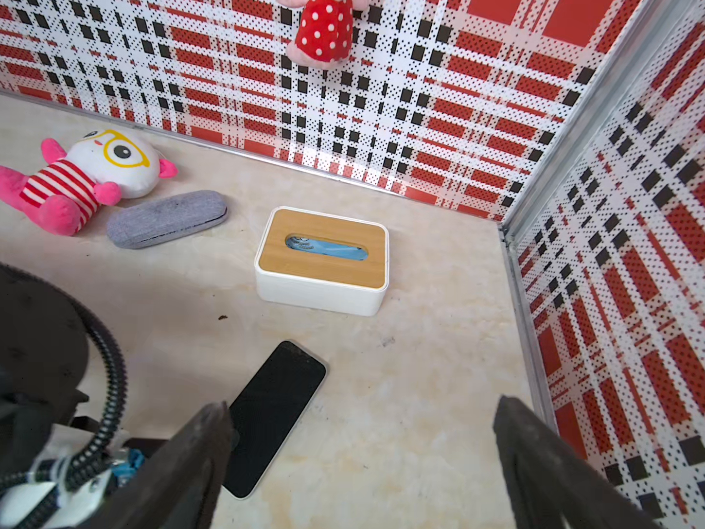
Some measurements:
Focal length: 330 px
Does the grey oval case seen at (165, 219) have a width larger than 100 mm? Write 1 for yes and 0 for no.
0
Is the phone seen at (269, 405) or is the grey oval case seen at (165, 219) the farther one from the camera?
grey oval case
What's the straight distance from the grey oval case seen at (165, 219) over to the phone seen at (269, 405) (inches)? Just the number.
11.4
